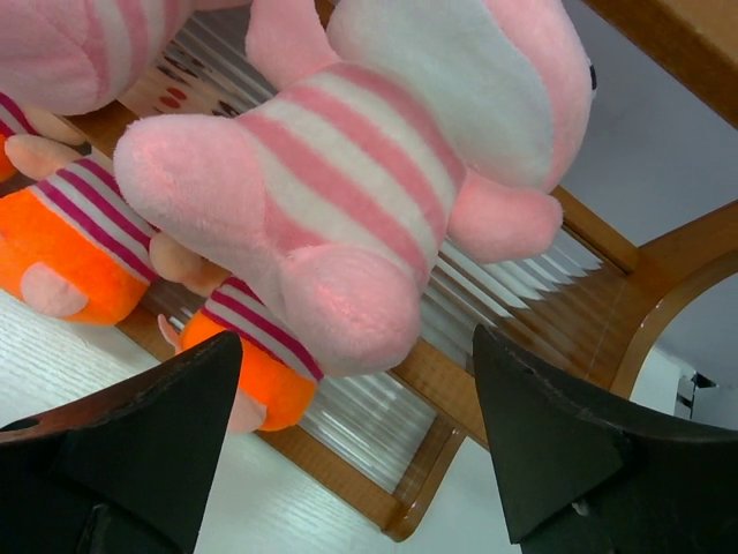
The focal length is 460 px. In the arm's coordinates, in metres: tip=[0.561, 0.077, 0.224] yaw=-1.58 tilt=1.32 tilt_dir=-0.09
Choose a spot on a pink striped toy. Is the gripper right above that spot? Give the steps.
Pink striped toy: at (423, 121)
Going straight down, the gripper lands at: (355, 339)
Offset right in the picture: about 0.011 m
Offset up in the picture: about 0.062 m
Picture right, in the arm's axes = (cos(yaw), sin(yaw)) = (cos(-1.58), sin(-1.58)) = (-0.009, -1.000)
Picture up, in the arm's axes = (-sin(yaw), cos(yaw)) = (1.000, -0.009)
Move = offset right * picture right + offset up * picture up = 0.011 * (-0.009, -1.000) + 0.062 * (1.000, -0.009) = (0.062, -0.012) m
New position = tip + move = (0.561, 0.077) + (0.062, -0.012) = (0.623, 0.065) m
Length of the move = sqrt(0.062^2 + (-0.012)^2) = 0.063 m
Lined up (within 0.02 m)? 0.063 >= 0.02, so no
